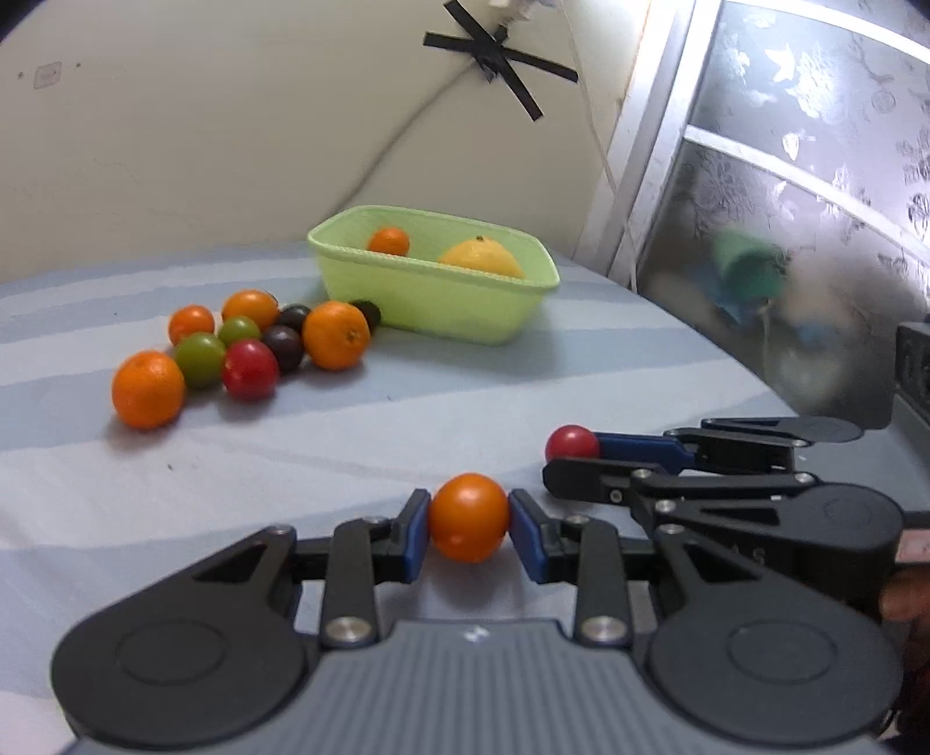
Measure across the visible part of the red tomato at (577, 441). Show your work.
Real size ≈ 2.4 cm
Endpoints: (546, 444), (598, 440)
Size in the image = √((598 − 546)² + (444 − 440)²) = 52 px
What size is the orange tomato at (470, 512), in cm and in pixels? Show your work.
Real size ≈ 3.0 cm
Endpoints: (448, 557), (488, 478)
Size in the image = √((488 − 448)² + (557 − 478)²) = 89 px
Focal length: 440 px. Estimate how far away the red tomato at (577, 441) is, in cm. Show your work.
Distance from the camera = focal length × real size / size in the image = 440 × 2.4 / 52 = 20.3 cm
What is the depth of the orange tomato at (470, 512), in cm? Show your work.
Distance from the camera = focal length × real size / size in the image = 440 × 3.0 / 89 = 14.8 cm
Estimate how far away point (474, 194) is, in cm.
52.3
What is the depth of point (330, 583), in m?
0.074
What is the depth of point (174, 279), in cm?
29.3
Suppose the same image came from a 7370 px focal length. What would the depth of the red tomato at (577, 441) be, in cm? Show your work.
Distance from the camera = focal length × real size / size in the image = 7370 × 2.4 / 52 = 340.2 cm
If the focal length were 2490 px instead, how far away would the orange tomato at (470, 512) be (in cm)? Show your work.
Distance from the camera = focal length × real size / size in the image = 2490 × 3.0 / 89 = 83.9 cm
